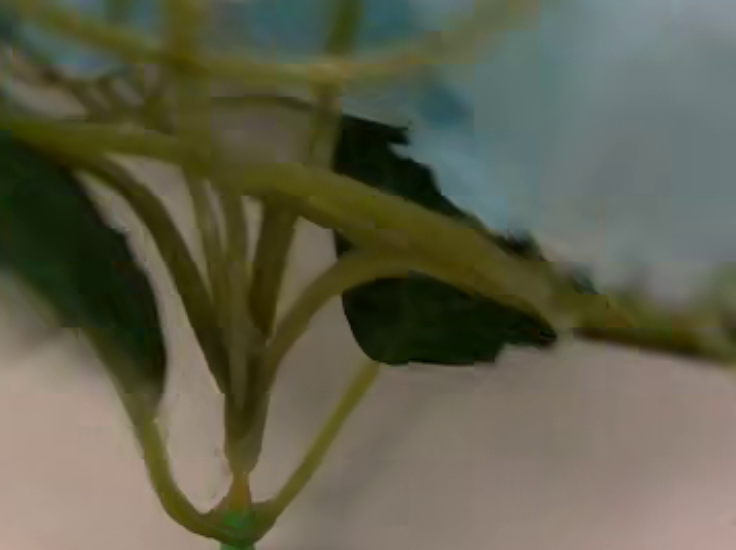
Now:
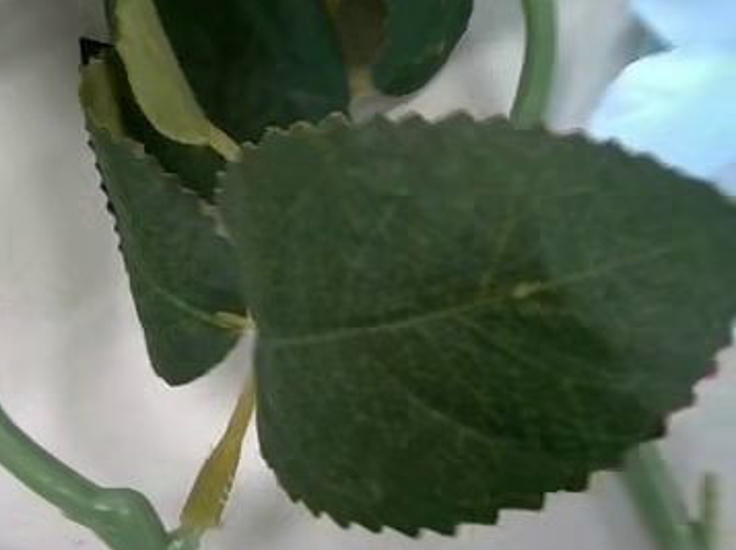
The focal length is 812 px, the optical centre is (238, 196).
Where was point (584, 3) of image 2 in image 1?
out of view
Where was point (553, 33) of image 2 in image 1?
out of view
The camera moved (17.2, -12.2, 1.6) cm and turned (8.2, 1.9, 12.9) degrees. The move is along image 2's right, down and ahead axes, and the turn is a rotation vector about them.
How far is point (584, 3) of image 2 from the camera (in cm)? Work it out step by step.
Match in image 1: out of view, so can't triangulate
Estimated depth ≈ 13.3 cm
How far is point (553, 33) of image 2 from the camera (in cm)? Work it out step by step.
Match in image 1: out of view, so can't triangulate
Estimated depth ≈ 13.0 cm
